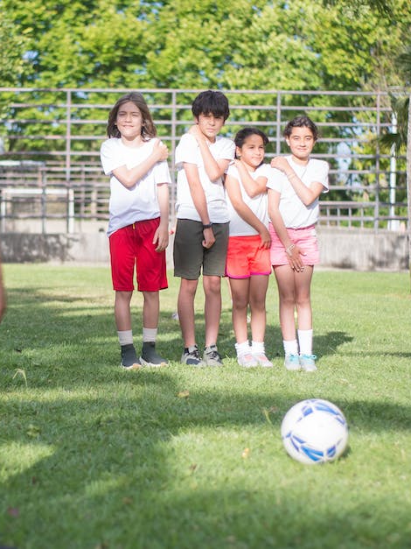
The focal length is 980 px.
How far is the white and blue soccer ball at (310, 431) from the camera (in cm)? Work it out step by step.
Edges: (280, 431), (348, 431)
Actual size ≈ 30.7 cm
Size in pixels = 348 - 280 = 68 px
Depth = focal length · actual size / size in pixels = 980 · 30.7 / 68 = 442.4 cm
